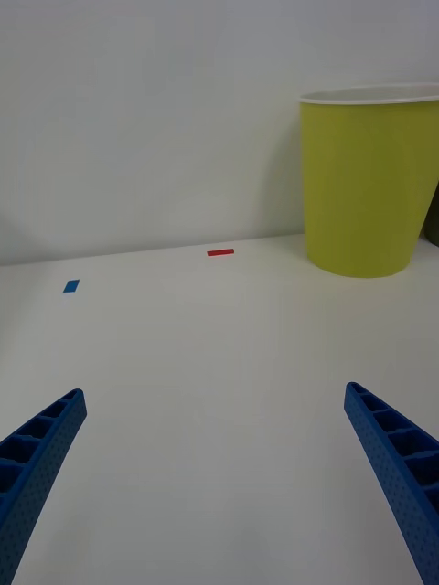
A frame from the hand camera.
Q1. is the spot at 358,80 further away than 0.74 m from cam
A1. No

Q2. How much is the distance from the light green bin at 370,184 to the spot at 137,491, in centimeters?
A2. The estimated distance from the spot at 137,491 to the light green bin at 370,184 is 40 cm.

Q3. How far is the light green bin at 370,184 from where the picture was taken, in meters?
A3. Looking through the camera, the light green bin at 370,184 is about 0.43 m away.

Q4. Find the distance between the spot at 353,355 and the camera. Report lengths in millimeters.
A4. The depth of the spot at 353,355 is 381 mm.

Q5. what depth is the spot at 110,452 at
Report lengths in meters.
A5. The z-distance from the camera to the spot at 110,452 is 0.30 m.

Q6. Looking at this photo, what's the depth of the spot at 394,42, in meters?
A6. The distance from the camera to the spot at 394,42 is 0.53 m.

